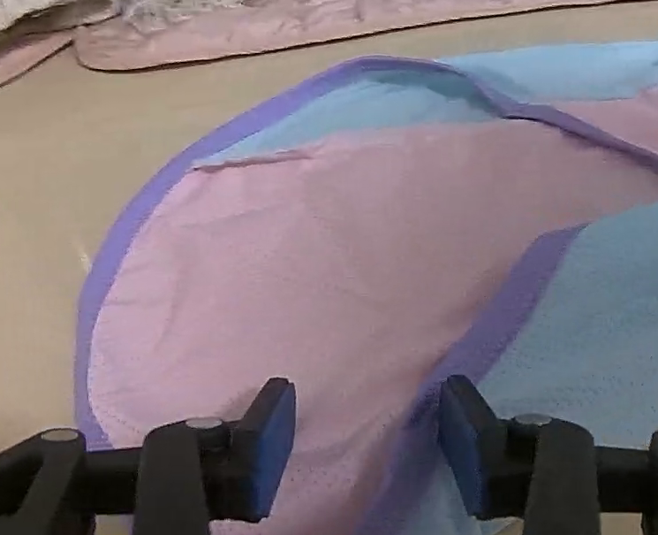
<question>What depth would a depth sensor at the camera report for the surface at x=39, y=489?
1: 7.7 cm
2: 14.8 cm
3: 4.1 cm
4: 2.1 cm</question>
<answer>1</answer>
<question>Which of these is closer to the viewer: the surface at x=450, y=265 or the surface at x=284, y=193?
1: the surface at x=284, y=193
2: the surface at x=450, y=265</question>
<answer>2</answer>
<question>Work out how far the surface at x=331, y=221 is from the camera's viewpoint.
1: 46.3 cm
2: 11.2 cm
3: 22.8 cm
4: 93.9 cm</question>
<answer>3</answer>
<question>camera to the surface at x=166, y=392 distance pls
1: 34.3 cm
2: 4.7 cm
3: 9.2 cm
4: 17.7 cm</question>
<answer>4</answer>
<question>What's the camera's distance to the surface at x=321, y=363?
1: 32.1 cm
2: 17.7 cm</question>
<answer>2</answer>
